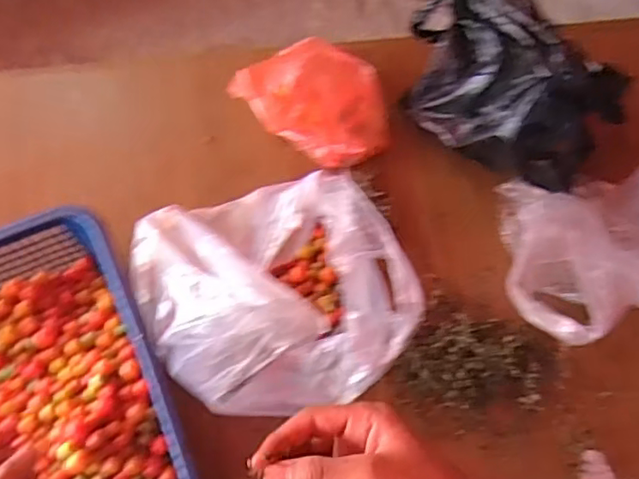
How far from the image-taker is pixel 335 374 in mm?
557

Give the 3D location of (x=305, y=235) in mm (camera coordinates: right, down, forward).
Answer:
(-12, -4, 530)

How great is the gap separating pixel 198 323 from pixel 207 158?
0.913ft

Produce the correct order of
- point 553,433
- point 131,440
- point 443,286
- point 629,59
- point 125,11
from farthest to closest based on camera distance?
1. point 125,11
2. point 629,59
3. point 443,286
4. point 553,433
5. point 131,440

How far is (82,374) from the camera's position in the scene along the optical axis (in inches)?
23.21

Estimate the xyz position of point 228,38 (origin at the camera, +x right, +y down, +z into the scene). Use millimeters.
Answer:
(-286, -630, 1867)

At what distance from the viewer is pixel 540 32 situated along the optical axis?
56.6 centimetres

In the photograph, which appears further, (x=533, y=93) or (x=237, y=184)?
(x=237, y=184)

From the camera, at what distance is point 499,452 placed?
0.64 metres

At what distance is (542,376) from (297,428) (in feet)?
1.22

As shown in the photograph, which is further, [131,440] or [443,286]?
[443,286]

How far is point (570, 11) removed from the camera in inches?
73.62

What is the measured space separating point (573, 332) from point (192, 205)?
1.528 feet

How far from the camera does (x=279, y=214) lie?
0.52 m

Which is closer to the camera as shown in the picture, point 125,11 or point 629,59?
point 629,59

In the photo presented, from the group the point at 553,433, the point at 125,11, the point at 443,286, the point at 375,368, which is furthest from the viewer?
the point at 125,11

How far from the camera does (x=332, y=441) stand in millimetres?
383

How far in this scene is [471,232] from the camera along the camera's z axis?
731 millimetres

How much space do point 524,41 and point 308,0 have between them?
142.6 cm

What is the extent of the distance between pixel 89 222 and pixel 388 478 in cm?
42.2

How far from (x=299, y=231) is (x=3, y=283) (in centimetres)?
35.5

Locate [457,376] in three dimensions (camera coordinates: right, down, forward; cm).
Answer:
(14.1, 14.1, 61.6)

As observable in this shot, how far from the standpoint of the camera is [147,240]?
2.105 ft
